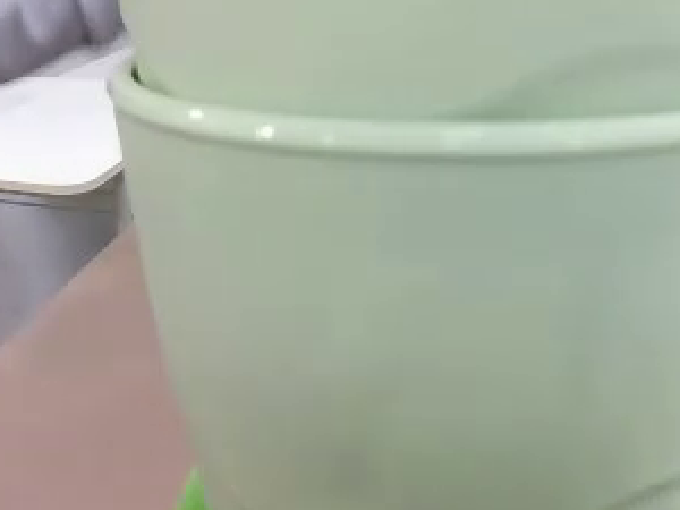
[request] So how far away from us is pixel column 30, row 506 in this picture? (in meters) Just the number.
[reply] 0.504
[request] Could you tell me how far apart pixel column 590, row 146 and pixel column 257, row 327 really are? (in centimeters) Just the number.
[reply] 3.3
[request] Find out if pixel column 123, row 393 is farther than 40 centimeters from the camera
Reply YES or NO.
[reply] YES.
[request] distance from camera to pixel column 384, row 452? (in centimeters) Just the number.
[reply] 7.6
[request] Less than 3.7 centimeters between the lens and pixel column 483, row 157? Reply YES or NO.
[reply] NO.
